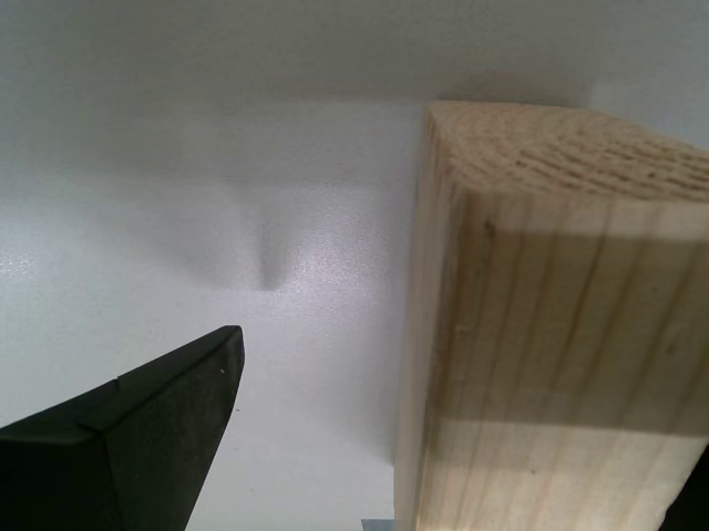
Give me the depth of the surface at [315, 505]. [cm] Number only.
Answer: 17.5
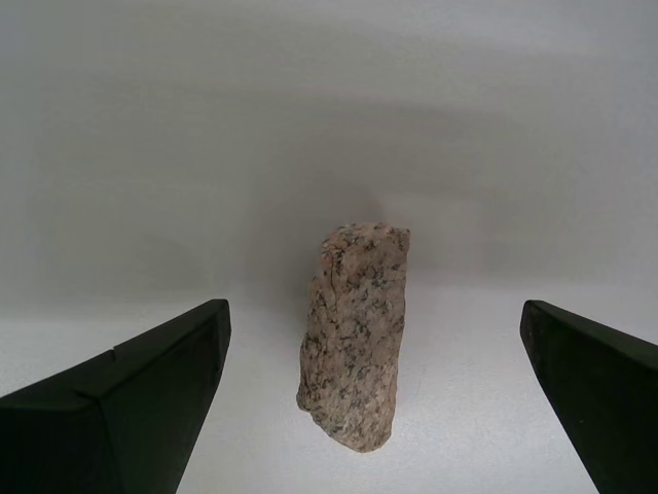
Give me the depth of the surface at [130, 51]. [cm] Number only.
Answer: 12.1
